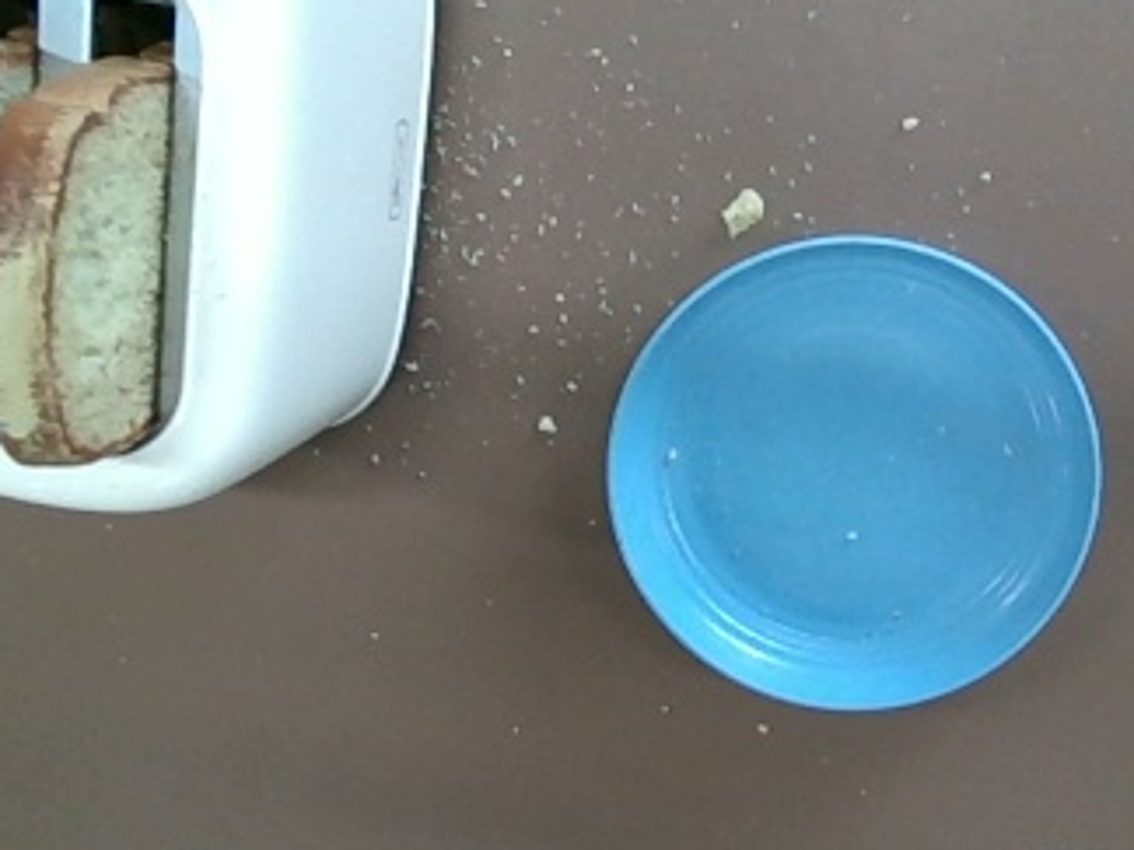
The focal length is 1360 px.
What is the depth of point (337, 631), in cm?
60.1
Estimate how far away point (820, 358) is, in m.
0.554
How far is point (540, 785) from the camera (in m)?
0.610
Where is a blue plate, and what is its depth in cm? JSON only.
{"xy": [855, 445], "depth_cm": 56.2}
